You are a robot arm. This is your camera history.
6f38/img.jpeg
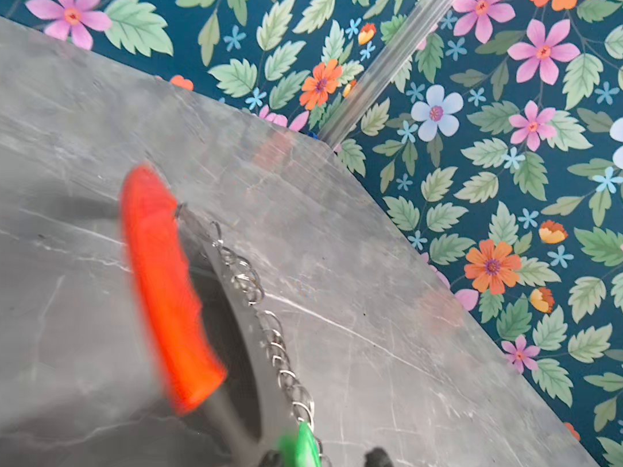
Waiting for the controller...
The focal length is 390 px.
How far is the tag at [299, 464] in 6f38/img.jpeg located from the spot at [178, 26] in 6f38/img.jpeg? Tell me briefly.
Around 43.7 centimetres.
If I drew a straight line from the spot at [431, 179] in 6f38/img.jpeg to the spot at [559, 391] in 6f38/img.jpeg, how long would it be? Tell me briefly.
39.1 centimetres
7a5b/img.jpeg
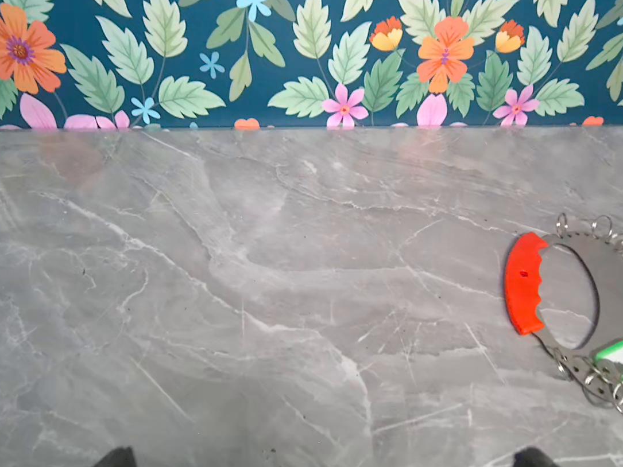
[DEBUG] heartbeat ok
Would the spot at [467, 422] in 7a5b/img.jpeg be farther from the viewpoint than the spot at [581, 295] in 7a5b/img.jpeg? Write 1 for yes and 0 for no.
0
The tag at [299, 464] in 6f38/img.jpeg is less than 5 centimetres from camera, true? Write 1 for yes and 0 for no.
0
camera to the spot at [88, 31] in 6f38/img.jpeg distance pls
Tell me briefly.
Its depth is about 36.3 centimetres.
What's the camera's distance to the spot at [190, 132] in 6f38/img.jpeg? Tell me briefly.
About 35.7 centimetres from the camera.
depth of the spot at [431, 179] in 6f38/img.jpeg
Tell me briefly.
68.9 centimetres or so.
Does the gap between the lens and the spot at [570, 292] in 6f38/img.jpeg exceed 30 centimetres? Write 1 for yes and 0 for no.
1
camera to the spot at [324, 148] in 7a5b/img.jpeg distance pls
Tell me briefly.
It's 46.4 centimetres away.
